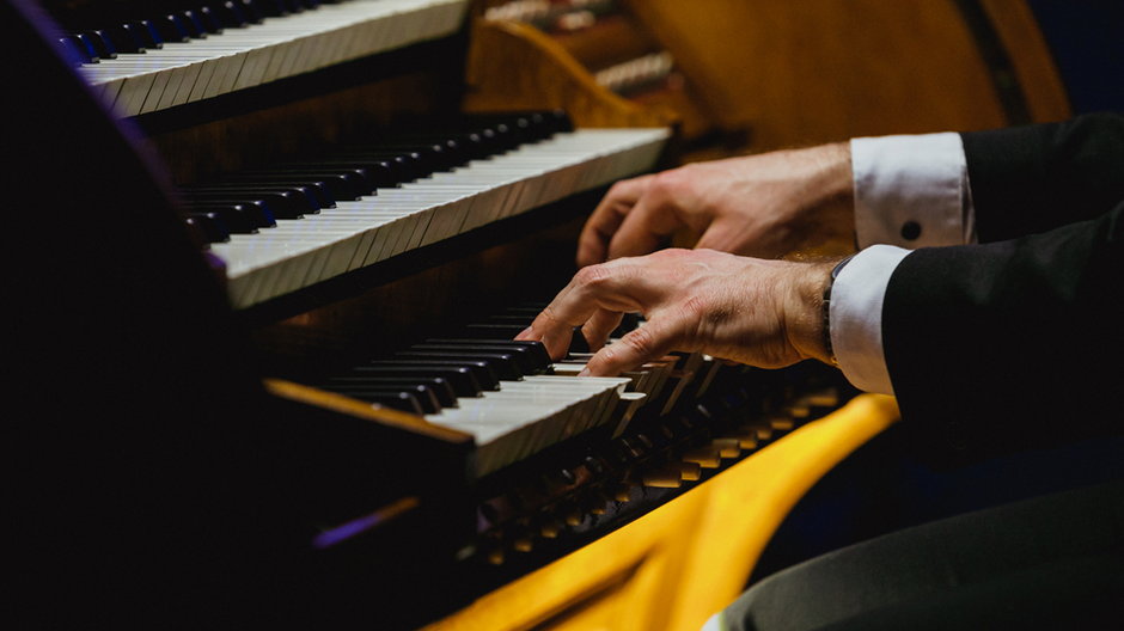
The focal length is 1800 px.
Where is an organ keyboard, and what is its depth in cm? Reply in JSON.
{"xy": [423, 206], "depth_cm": 109.3}
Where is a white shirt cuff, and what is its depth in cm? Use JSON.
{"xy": [862, 317], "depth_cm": 100.0}
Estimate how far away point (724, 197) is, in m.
1.208
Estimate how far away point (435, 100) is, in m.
1.311
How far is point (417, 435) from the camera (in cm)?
89.2
